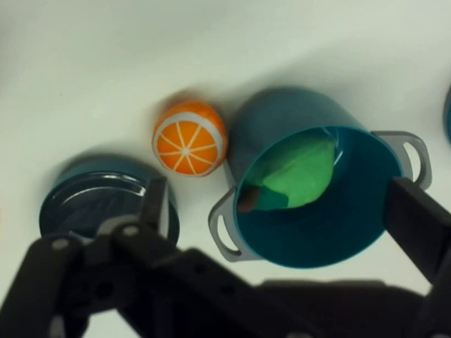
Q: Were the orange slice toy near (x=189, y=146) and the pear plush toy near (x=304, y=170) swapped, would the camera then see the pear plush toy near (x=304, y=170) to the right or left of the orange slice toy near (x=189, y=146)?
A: left
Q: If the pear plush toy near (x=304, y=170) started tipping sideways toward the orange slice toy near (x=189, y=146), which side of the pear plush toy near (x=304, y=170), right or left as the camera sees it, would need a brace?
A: left
